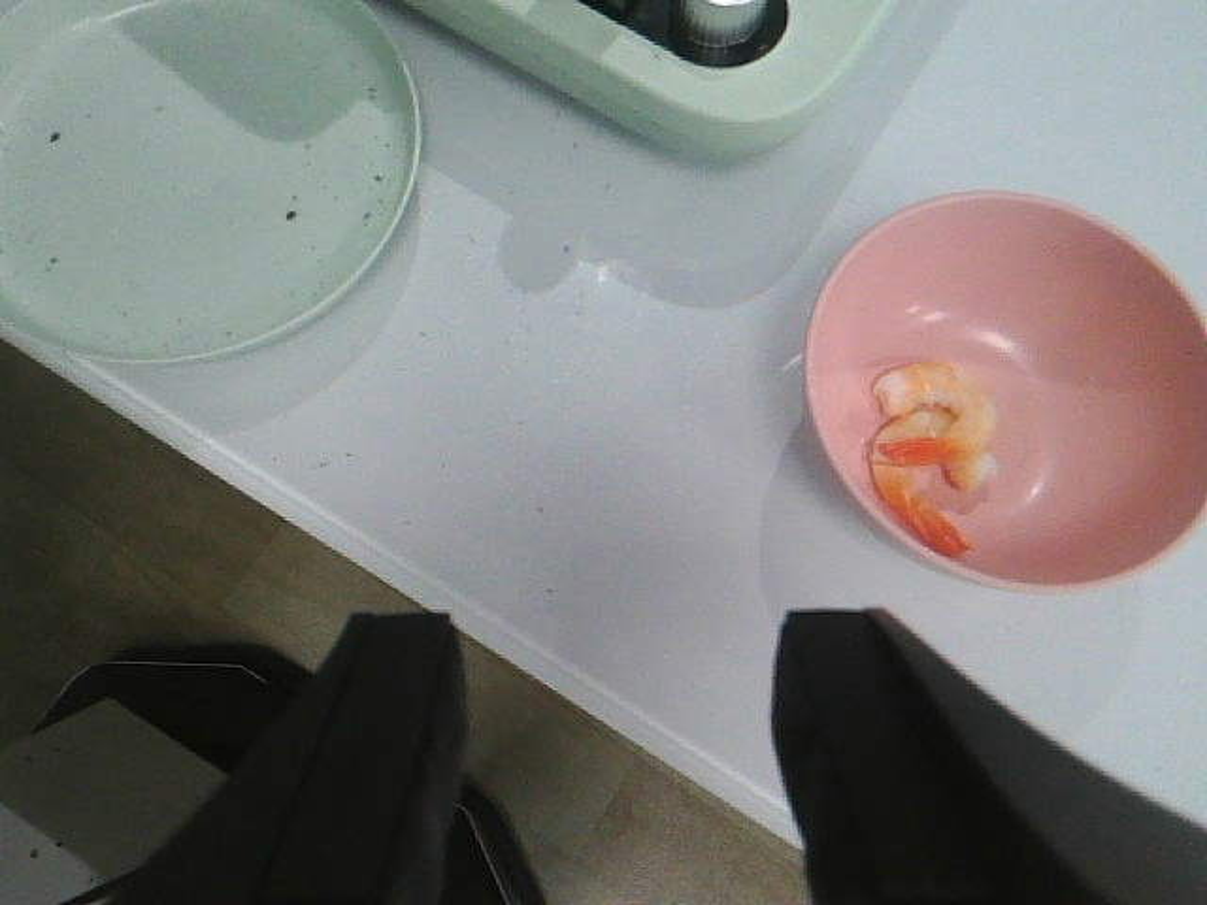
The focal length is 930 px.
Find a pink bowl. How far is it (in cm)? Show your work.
Pixel: (1132, 302)
Opposite edges: (1005, 193), (1005, 583)
Size in pixels = 583 - 193 = 390 px
Actual size ≈ 13.0 cm
Depth = focal length · actual size / size in pixels = 930 · 13.0 / 390 = 31.0 cm
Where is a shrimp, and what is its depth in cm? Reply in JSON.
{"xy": [926, 447], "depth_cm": 32.8}
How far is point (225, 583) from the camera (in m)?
1.09
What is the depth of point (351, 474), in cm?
33.8
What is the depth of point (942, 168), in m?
0.39
